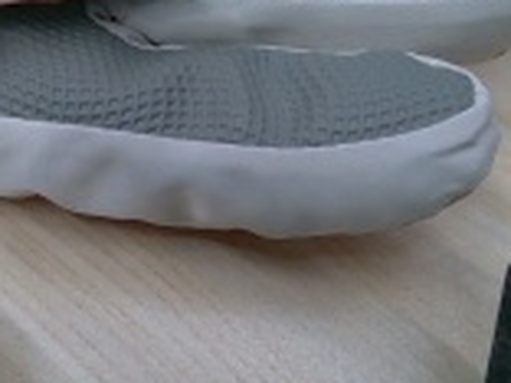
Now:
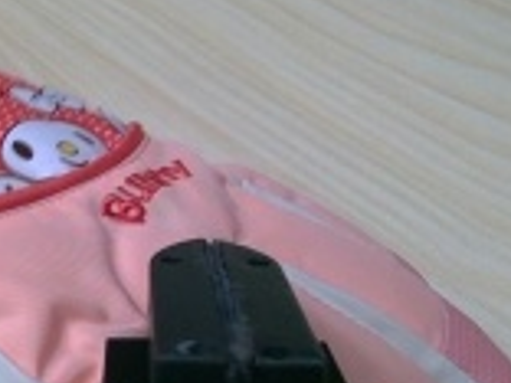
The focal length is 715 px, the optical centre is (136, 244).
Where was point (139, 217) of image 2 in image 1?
out of view
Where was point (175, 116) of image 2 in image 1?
out of view
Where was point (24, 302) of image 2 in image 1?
out of view
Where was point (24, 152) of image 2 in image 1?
out of view
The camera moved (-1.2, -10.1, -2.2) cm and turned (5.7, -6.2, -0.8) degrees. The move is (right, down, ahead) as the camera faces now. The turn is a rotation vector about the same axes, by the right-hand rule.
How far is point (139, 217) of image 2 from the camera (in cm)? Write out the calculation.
Match in image 1: out of view, so can't triangulate
Depth by eye ≈ 10.2 cm
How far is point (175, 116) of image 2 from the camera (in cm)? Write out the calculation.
Match in image 1: out of view, so can't triangulate
Depth by eye ≈ 24.8 cm
